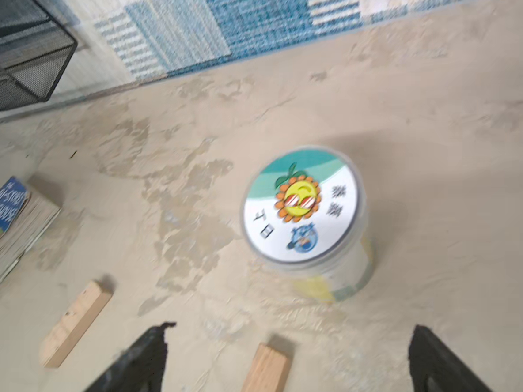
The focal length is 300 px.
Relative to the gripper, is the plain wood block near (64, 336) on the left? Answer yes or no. yes
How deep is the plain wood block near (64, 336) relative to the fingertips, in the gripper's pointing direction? around 5.2 in
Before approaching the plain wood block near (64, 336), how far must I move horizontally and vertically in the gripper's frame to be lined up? 8.4 in to the left, 6.7 in down
